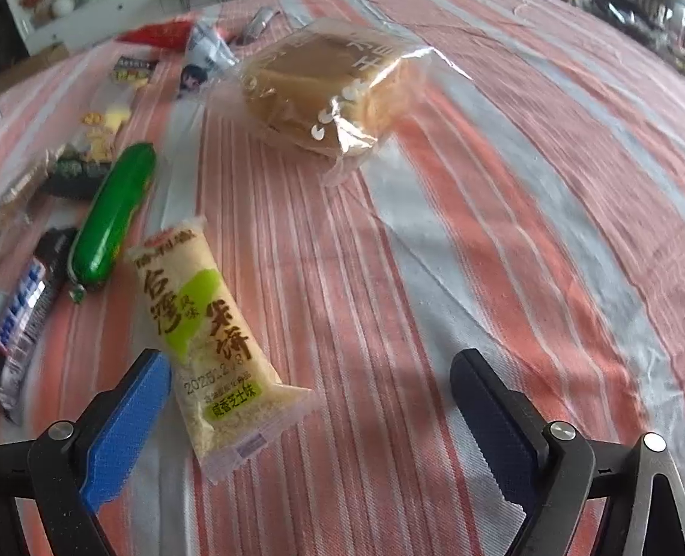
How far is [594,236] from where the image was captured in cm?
14.3

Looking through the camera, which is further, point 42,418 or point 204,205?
point 204,205

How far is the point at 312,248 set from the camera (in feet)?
0.48

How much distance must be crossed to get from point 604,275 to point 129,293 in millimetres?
204

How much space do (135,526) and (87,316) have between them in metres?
0.09

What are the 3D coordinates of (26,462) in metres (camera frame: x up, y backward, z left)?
(-0.043, -0.052, 0.068)

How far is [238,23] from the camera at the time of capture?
13.22 inches

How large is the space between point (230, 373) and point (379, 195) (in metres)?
0.10

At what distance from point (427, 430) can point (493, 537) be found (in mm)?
43

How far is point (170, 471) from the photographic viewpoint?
100mm

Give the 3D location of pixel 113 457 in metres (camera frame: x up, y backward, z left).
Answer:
(-0.043, -0.066, 0.051)

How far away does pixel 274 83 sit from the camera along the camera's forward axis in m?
0.15

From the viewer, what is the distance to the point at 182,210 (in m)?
0.17

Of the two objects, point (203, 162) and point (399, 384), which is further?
point (203, 162)

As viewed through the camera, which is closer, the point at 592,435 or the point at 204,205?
the point at 592,435

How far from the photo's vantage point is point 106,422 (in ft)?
0.23

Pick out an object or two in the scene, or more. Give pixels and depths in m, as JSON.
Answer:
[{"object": "bagged bread", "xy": [329, 91], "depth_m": 0.140}, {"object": "yellow rice-cracker pack", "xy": [207, 327], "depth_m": 0.119}]

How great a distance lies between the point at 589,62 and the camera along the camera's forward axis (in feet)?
0.85
